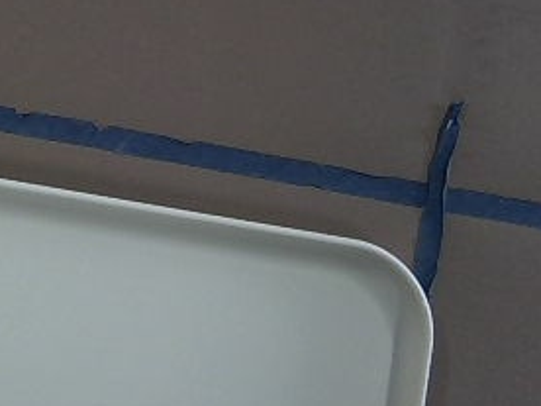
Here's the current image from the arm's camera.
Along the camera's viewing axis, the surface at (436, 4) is 37.5 cm out.
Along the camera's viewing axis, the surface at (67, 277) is 34.6 cm out.
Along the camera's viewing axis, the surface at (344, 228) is 36.7 cm out.
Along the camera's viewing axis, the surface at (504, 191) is 37.9 cm out.
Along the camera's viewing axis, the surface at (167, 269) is 35.3 cm out.
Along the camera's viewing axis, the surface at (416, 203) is 37.3 cm out.
